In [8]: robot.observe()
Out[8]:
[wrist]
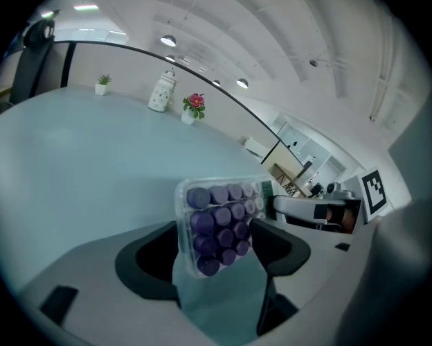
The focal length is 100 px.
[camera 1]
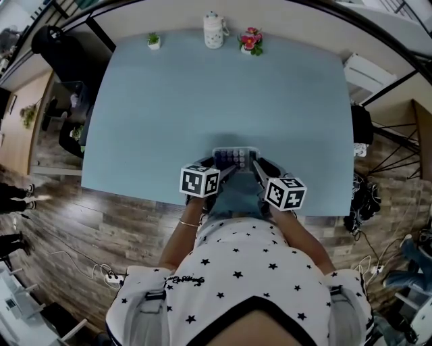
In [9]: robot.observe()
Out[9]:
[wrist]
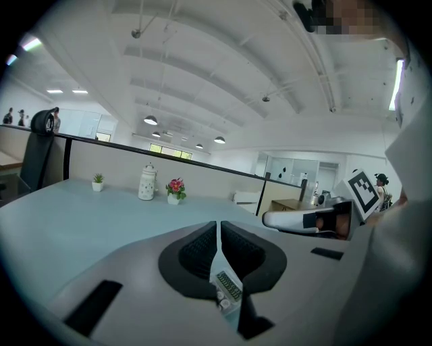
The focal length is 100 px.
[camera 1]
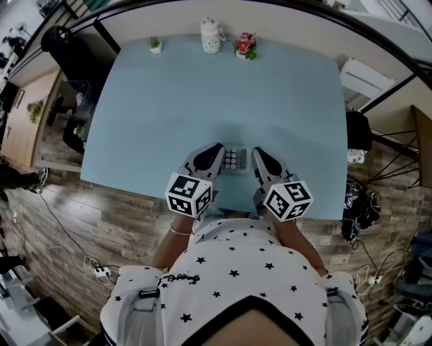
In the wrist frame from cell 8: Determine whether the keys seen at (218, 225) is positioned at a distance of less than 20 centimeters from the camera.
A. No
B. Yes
B
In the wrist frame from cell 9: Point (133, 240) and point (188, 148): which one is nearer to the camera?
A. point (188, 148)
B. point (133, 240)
B
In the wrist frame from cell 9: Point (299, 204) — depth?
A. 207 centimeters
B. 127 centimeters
B
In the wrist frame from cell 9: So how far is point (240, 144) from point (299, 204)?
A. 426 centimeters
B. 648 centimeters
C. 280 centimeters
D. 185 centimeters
A
